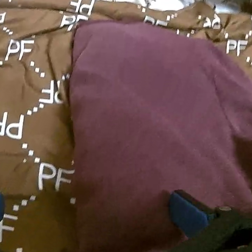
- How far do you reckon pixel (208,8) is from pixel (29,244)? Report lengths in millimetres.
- 429 mm
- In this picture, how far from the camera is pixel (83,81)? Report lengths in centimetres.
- 24.4 cm
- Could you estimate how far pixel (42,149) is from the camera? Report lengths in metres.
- 0.230 m
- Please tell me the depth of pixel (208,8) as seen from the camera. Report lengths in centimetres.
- 39.6 cm
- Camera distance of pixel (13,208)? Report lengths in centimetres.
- 18.6 cm
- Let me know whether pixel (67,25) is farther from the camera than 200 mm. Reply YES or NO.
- YES
